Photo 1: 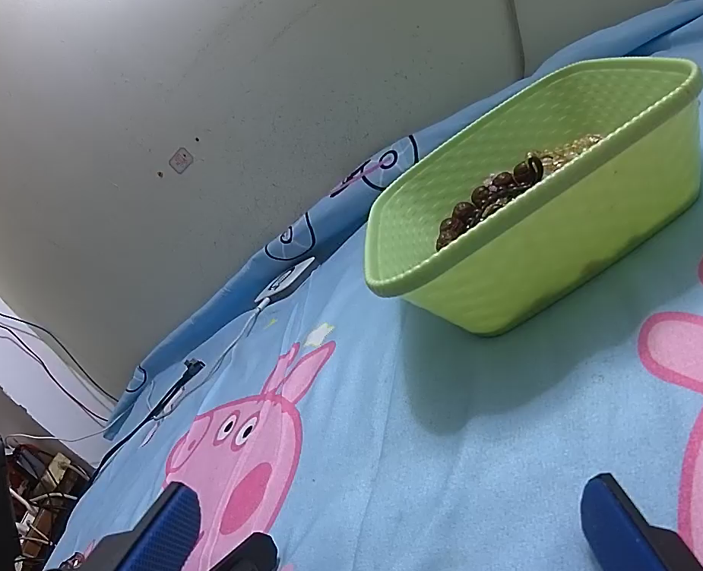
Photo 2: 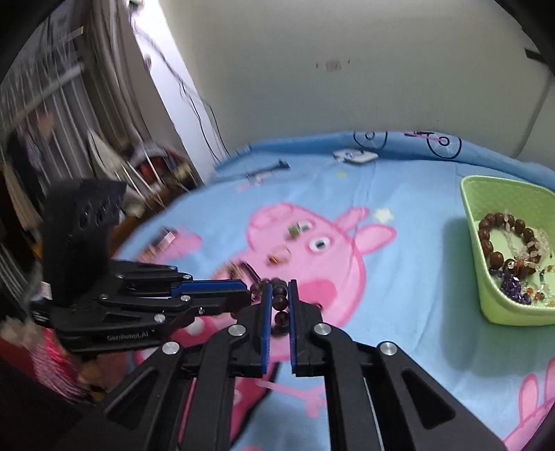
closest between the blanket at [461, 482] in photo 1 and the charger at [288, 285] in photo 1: the blanket
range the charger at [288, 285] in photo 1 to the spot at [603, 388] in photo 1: 0.42 m
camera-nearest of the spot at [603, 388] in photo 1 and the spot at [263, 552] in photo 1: the spot at [603, 388] in photo 1
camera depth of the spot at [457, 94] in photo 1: 0.44 m
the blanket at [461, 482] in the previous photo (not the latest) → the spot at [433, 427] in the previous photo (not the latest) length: 0.04 m
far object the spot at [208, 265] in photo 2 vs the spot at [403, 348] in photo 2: the spot at [208, 265] in photo 2
